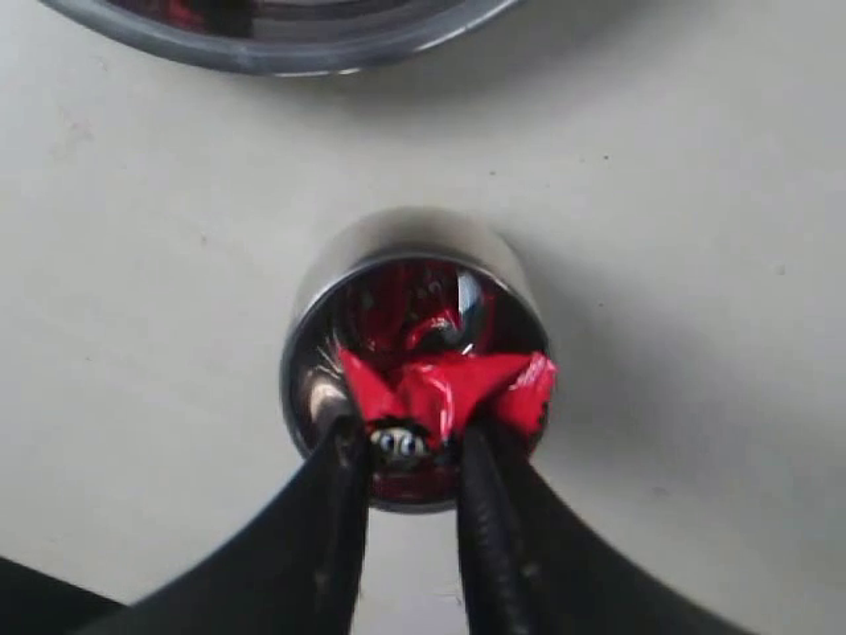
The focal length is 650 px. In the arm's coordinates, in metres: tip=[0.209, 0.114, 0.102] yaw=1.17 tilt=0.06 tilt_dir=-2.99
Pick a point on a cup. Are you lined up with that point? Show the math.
Cup: pixel (398, 237)
Spot straight below the gripper: (424, 287)
Offset right in the image ≈ -0.006 m
Offset up in the image ≈ 0.031 m
Image right, in the arm's axes = (cos(yaw), sin(yaw)) = (cos(1.17), sin(1.17)) = (0.390, 0.921)
Image up, in the arm's axes = (-sin(yaw), cos(yaw)) = (-0.921, 0.390)
Move = offset right × image right + offset up × image up = -0.006 × (0.390, 0.921) + 0.031 × (-0.921, 0.390) = (-0.031, 0.007) m
New position = tip + move = (0.209, 0.114) + (-0.031, 0.007) = (0.178, 0.121) m
Length of the move = √((-0.031)² + 0.007²) = 0.032 m
Lined up (within 0.02 m)? 0.032 ≥ 0.02, so no
